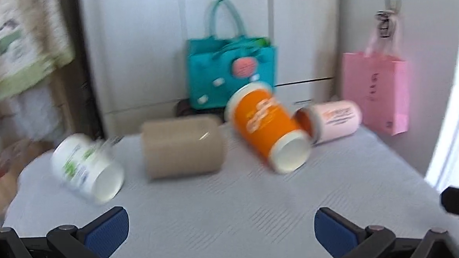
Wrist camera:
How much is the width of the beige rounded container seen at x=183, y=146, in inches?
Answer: ~4.1 in
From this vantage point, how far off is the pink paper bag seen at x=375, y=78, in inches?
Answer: ~36.6 in
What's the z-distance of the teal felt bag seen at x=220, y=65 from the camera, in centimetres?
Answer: ~89.2 cm
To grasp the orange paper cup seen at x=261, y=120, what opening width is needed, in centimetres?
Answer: ~7.1 cm
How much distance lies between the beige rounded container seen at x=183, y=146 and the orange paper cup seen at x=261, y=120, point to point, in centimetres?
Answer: ~11.8 cm
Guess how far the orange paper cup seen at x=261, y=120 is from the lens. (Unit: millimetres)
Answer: ~403 mm
